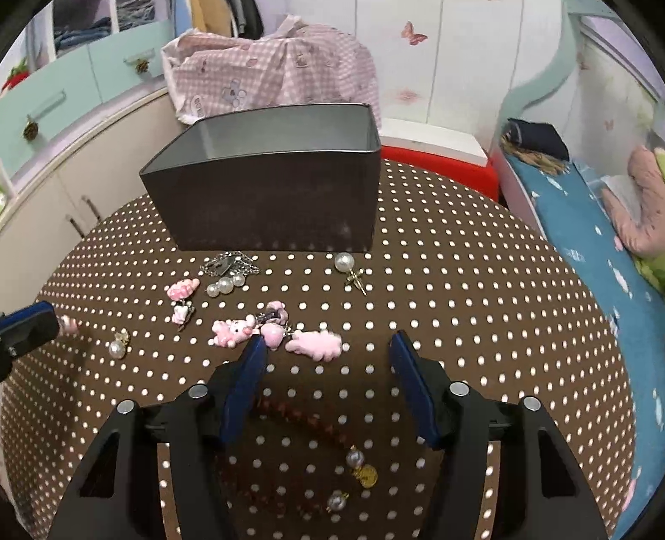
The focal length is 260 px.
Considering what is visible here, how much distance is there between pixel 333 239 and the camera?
0.155 meters

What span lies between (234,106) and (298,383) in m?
0.765

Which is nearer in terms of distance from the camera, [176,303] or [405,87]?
[176,303]

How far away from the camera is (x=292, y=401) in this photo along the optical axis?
0.353 ft

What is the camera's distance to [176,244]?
0.176m

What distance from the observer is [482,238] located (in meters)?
0.171

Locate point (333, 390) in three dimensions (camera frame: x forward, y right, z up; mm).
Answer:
(111, 1, -55)

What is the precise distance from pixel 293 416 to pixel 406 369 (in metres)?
0.053

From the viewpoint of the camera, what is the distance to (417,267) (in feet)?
0.507

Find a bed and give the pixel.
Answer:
[585,232]

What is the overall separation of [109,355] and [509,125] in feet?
4.819

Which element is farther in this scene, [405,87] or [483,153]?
[405,87]

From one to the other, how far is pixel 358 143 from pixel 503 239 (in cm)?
13.7

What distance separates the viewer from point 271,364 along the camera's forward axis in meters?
0.119

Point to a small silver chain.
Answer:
(227,264)

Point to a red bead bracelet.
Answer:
[305, 423]

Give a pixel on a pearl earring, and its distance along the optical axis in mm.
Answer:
(346, 264), 148 mm

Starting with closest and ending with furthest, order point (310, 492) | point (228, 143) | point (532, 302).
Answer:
point (310, 492) < point (532, 302) < point (228, 143)

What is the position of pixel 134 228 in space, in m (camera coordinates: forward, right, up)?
(0.194, -0.186, 0.041)

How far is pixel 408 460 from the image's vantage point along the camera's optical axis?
0.088 metres

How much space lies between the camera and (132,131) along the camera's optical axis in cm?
52.3
